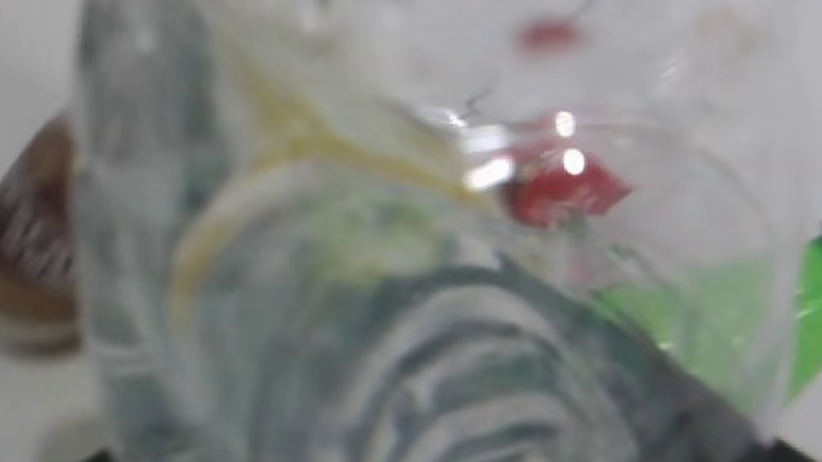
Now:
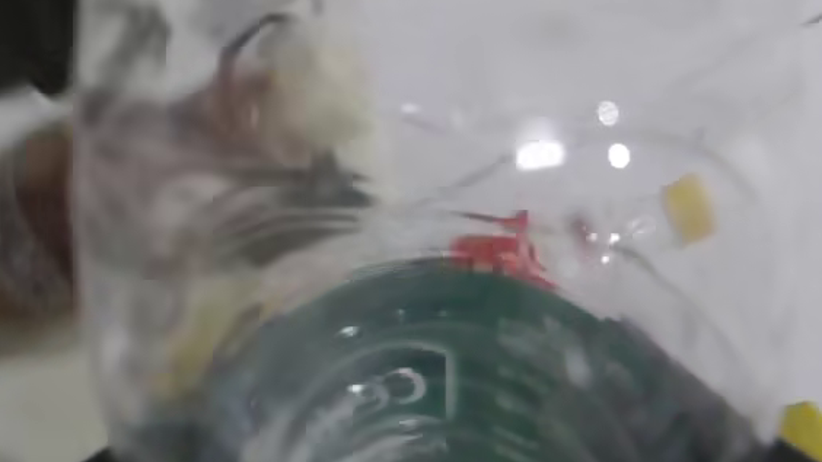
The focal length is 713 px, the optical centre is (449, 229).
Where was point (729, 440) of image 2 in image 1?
on the gripper
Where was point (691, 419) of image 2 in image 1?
on the gripper
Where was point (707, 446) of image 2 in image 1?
on the gripper
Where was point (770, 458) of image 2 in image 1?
on the gripper
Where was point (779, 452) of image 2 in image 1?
on the gripper
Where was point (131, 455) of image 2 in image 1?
on the gripper
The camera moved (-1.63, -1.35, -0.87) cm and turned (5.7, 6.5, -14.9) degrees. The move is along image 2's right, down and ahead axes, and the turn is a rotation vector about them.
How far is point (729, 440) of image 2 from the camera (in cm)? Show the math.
Same point in image 1: it moves with the camera, so can't triangulate
Depth ≈ 8.5 cm
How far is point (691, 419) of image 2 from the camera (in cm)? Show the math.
Same point in image 1: it moves with the camera, so can't triangulate
Depth ≈ 8.8 cm
